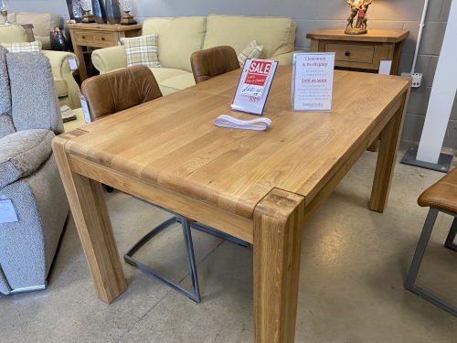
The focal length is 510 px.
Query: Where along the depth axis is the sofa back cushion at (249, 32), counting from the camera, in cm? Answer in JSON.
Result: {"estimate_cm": 347.7}
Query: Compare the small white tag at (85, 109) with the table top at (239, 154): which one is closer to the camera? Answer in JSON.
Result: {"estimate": "table top"}
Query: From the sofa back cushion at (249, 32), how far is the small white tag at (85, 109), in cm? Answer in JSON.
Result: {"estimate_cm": 175.8}
